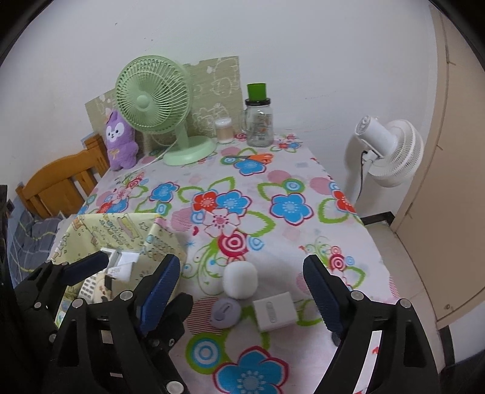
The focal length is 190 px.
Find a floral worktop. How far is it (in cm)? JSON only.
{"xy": [291, 233], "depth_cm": 29.4}
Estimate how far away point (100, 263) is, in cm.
13.7
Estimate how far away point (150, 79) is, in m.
0.30
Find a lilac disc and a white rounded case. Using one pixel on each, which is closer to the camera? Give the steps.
Lilac disc: at (226, 312), depth ≈ 20.3 cm
White rounded case: at (240, 279), depth ≈ 22.8 cm
Comparison: 20.3 < 22.8
Answer: lilac disc
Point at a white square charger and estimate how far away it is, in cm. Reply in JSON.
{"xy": [275, 311], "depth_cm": 18.5}
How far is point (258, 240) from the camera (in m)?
0.29
